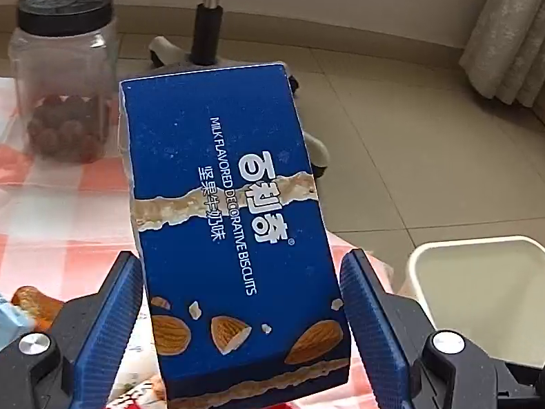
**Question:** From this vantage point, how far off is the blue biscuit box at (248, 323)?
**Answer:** approximately 11 cm

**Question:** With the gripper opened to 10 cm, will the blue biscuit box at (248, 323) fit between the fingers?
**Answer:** yes

